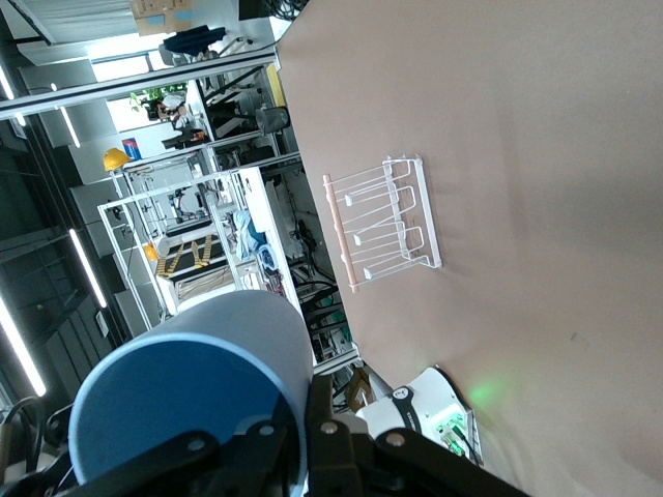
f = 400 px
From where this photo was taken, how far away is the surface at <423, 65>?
701 millimetres.
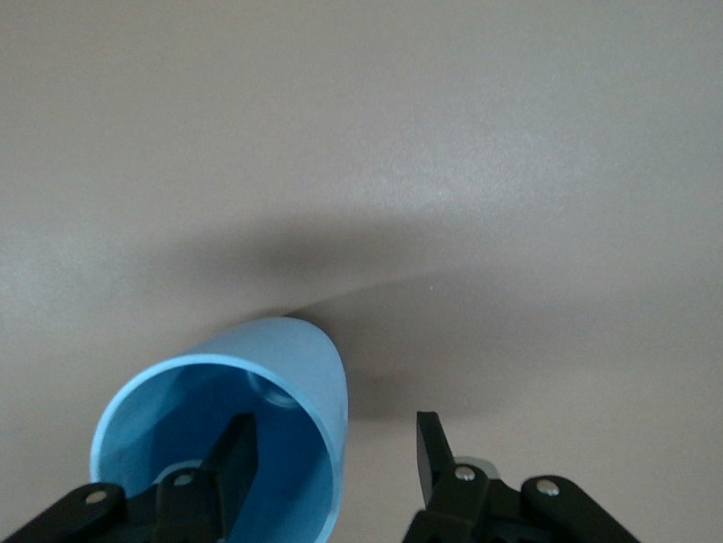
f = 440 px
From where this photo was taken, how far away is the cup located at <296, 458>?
201 millimetres.
